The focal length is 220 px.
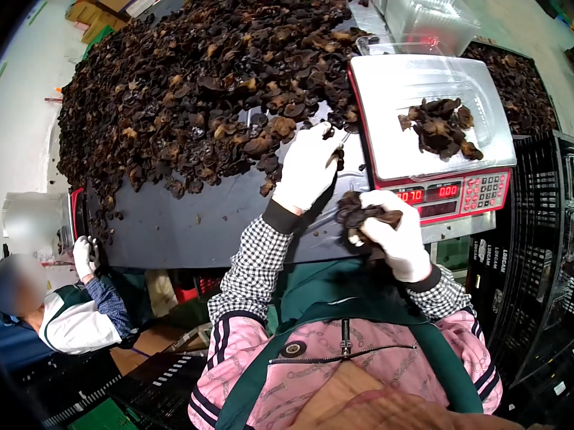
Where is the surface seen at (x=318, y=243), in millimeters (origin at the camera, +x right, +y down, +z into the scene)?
(62, 57, 431)

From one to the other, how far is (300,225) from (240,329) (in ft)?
0.746

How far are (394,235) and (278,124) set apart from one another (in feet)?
0.970

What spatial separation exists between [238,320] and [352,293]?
0.220 meters

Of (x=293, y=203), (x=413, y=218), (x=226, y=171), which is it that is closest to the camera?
(x=413, y=218)

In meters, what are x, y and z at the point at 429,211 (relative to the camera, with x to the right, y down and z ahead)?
(0.249, -0.005, 0.329)

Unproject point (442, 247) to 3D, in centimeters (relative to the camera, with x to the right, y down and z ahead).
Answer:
(92.2, 20.2, 106.8)

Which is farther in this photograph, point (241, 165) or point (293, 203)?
point (241, 165)

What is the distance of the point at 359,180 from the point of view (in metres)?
0.403

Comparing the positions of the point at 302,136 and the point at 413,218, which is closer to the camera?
the point at 413,218

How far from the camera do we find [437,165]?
271 millimetres

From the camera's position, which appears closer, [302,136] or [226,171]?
[302,136]

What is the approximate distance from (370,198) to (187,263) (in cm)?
46.9

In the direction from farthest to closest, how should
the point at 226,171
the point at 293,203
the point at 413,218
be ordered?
the point at 226,171 → the point at 293,203 → the point at 413,218

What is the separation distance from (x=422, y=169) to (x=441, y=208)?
100 mm

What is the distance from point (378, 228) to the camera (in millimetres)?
236

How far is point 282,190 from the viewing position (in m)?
0.341

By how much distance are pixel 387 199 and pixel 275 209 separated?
169mm

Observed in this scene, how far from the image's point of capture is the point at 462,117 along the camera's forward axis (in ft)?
0.775

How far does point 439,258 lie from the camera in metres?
1.079

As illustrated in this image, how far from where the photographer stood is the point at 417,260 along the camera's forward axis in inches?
9.30

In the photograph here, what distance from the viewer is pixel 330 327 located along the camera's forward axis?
0.261m

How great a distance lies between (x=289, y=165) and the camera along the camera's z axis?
1.152 feet
